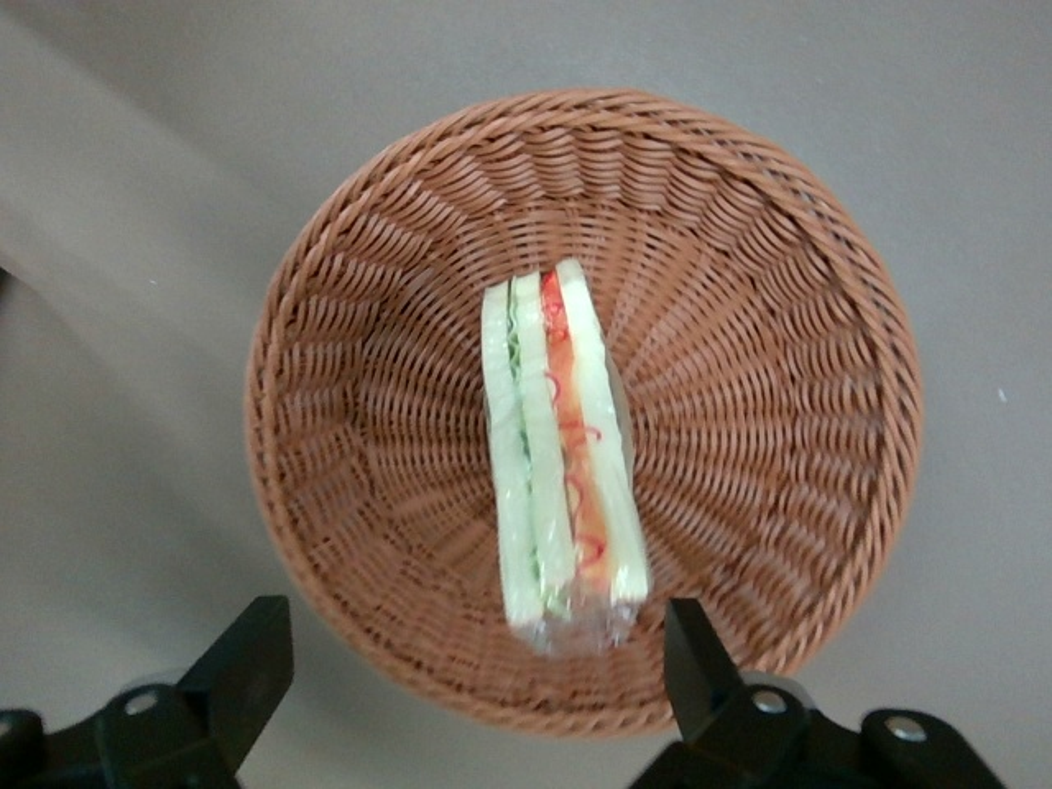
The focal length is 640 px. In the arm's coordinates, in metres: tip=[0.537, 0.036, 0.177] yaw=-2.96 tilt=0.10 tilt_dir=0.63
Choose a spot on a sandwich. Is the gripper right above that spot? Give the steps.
Sandwich: at (562, 457)
Spot straight below the gripper: (513, 509)
Gap right in the image ~ 0.017 m
Gap up in the image ~ 0.016 m
Image right, in the arm's axes = (cos(yaw), sin(yaw)) = (cos(-2.96), sin(-2.96)) = (-0.984, -0.181)
Image up, in the arm's axes = (-sin(yaw), cos(yaw)) = (0.181, -0.984)
Move = gap right * image right + gap up * image up = 0.017 * (-0.984, -0.181) + 0.016 * (0.181, -0.984) = (-0.014, -0.019) m
Goal = tip + move = (0.537, 0.036) + (-0.014, -0.019) = (0.523, 0.017) m
Distance to move = sqrt((-0.014)**2 + (-0.019)**2) = 0.024 m
Lined up (within 0.02 m)? 0.024 >= 0.02, so no
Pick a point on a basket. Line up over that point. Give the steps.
Basket: at (395, 280)
Spot straight below the gripper: (513, 509)
Gap right in the image ~ -0.068 m
Gap up in the image ~ 0.080 m
Image right, in the arm's axes = (cos(yaw), sin(yaw)) = (cos(-2.96), sin(-2.96)) = (-0.984, -0.181)
Image up, in the arm's axes = (-sin(yaw), cos(yaw)) = (0.181, -0.984)
Move = gap right * image right + gap up * image up = -0.068 * (-0.984, -0.181) + 0.080 * (0.181, -0.984) = (0.081, -0.066) m
Goal = tip + move = (0.537, 0.036) + (0.081, -0.066) = (0.618, -0.030) m
Distance to move = sqrt(0.081**2 + (-0.066)**2) = 0.104 m
Lined up already (within 0.02 m)? 0.104 >= 0.02, so no
